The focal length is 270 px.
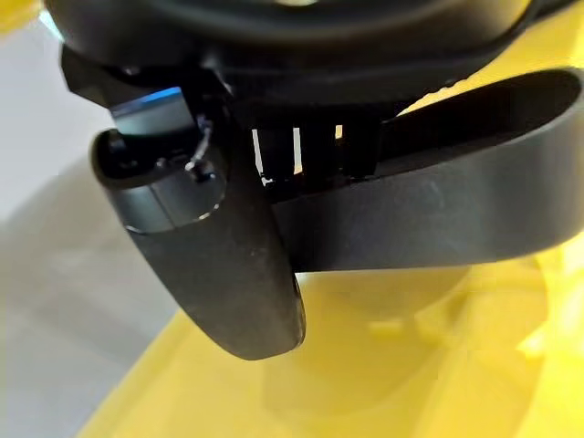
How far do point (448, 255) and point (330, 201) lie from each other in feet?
0.119

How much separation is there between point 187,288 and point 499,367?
139mm

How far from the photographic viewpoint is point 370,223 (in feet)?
0.269

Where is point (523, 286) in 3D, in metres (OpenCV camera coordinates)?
(0.116, 0.029, 0.138)

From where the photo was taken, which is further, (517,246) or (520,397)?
(520,397)

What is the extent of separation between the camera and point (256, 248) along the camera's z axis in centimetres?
6.9

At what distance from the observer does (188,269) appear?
6.5 centimetres

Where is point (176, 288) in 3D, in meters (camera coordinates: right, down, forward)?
(-0.029, 0.015, 0.069)

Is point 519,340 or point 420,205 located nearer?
point 420,205

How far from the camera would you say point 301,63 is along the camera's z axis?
5.0 cm

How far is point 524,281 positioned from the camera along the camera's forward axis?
5.46 inches

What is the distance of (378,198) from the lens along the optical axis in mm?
78

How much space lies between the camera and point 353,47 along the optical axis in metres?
0.048

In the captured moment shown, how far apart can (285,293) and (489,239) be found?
0.188 feet

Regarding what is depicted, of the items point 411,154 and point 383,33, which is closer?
point 383,33

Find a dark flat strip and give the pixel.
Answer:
[457, 209]

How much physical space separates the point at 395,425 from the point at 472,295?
0.075 metres

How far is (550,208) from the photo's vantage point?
69mm
